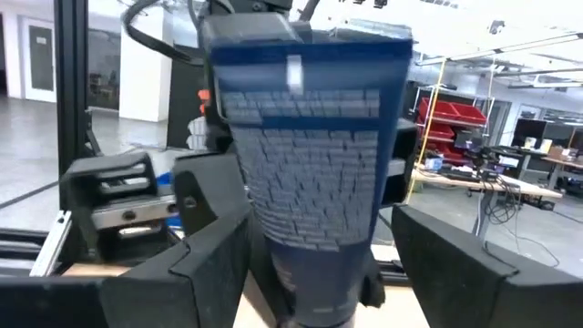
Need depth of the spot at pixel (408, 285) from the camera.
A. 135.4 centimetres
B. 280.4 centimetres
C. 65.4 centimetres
C
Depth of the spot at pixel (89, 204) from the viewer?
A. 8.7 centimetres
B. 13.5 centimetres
B
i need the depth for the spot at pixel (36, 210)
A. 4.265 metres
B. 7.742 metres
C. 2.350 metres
C
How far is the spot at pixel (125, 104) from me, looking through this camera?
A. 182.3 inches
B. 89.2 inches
A
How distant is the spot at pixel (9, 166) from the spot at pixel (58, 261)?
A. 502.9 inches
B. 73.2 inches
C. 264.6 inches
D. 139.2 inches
D
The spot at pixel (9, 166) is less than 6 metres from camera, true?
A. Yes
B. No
A
